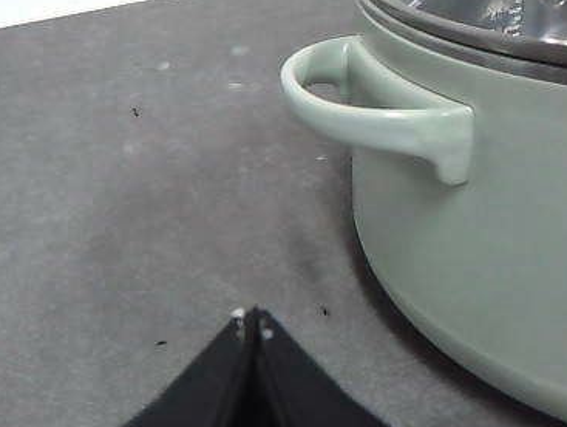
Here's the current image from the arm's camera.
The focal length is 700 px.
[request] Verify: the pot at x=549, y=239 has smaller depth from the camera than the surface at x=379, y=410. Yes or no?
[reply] Yes.
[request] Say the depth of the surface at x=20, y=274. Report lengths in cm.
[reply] 36
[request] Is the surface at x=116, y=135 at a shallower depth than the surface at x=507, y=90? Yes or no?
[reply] No.
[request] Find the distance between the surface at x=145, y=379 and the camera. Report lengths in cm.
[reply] 29
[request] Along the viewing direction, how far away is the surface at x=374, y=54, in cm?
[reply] 23
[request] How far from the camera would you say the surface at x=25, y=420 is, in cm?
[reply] 28
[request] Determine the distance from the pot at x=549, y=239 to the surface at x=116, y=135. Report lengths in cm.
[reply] 34
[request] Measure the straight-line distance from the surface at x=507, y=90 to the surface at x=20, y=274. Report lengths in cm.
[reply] 27
